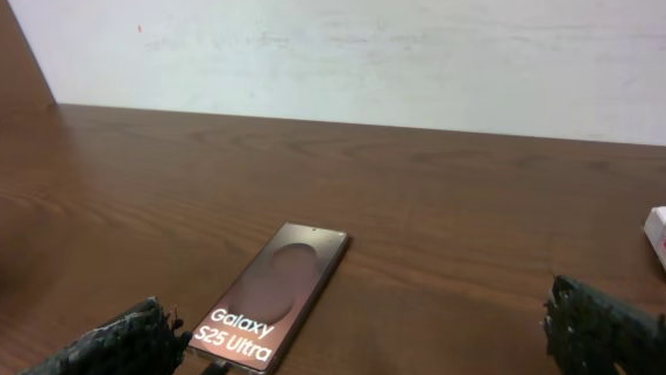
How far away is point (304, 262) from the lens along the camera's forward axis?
0.348m

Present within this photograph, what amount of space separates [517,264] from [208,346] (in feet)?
0.872

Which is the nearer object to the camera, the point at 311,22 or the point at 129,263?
the point at 129,263

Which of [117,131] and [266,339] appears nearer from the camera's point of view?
[266,339]

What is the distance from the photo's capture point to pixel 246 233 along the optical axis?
41.1 centimetres

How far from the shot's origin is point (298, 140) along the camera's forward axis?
0.608m

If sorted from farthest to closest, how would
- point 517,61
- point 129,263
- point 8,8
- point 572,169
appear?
point 8,8 > point 517,61 > point 572,169 > point 129,263

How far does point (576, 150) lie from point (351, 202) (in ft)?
1.054

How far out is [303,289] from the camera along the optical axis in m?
0.320

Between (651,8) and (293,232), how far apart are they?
497 mm

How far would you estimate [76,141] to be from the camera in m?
0.697

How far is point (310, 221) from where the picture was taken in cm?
41.8

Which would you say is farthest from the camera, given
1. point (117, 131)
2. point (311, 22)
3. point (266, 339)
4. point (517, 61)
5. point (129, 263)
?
point (117, 131)

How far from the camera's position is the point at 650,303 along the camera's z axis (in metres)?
0.283

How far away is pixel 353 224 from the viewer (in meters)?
0.406

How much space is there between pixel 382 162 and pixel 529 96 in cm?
23.6

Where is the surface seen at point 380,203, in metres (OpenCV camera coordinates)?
(0.055, 0.018, 0.436)

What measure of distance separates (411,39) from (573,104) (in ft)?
0.808

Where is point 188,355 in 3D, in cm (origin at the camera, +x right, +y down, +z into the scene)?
(-10.8, 12.6, 28.5)

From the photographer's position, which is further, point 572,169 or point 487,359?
point 572,169

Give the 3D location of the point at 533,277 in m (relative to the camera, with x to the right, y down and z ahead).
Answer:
(0.172, 0.077, 0.317)

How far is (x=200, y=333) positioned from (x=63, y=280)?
0.182 m

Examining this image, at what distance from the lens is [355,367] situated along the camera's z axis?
26.5 centimetres
